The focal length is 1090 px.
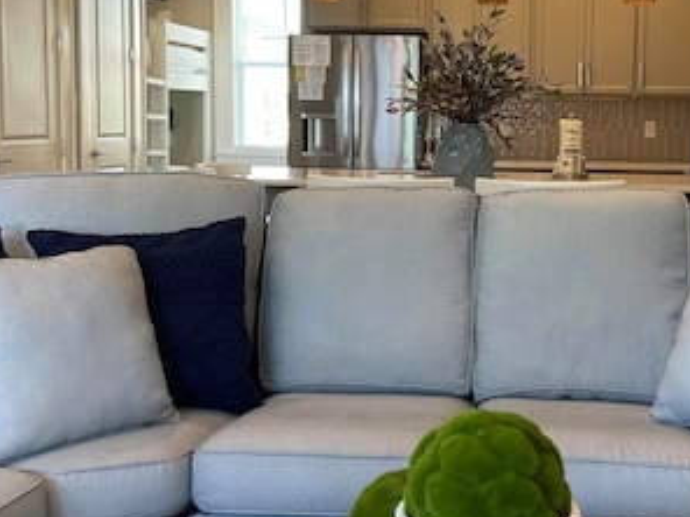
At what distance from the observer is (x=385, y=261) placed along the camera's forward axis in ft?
9.14

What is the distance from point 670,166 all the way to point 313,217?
4664mm

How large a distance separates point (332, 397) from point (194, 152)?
689 cm

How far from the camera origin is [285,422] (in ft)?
7.80

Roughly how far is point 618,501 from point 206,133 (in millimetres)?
7476

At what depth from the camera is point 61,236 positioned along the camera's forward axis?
265 centimetres

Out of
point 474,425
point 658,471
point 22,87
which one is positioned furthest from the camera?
point 22,87

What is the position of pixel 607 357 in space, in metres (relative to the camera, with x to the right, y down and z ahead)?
(0.64, 0.24, 2.62)

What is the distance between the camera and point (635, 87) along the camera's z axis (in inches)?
279

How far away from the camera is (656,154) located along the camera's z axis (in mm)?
7388

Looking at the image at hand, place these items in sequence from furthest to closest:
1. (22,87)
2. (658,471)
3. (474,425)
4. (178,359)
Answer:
(22,87)
(178,359)
(658,471)
(474,425)

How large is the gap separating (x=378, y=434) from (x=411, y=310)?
0.53 metres

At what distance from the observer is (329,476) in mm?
2231

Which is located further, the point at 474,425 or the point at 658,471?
the point at 658,471

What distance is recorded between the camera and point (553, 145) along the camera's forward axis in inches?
302

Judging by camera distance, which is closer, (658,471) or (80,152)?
(658,471)

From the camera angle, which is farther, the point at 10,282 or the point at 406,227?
the point at 406,227

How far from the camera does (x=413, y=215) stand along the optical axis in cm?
281

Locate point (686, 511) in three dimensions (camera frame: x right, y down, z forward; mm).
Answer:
(674, 503, 2104)

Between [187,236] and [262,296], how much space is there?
0.29 metres

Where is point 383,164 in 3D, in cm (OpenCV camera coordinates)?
(26, -62, 721)

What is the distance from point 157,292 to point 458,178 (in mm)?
1756

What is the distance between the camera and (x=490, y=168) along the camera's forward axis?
412 centimetres
